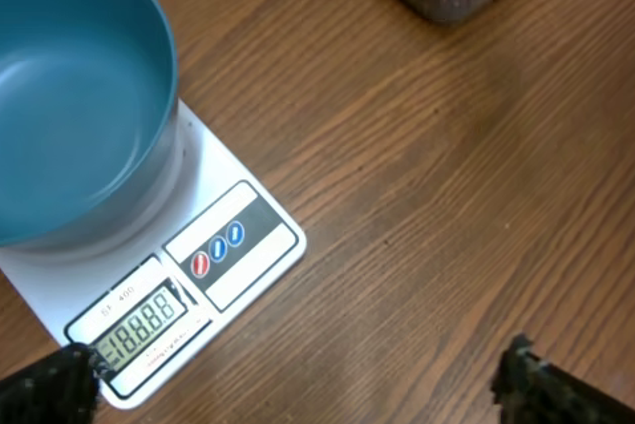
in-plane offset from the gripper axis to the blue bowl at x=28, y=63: left: 17.2 centimeters; up: 4.1 centimeters
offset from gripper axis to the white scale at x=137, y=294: left: 9.9 centimeters; down: 8.3 centimeters
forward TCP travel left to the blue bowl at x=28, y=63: 21.2 centimeters
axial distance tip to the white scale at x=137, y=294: 13.9 centimeters
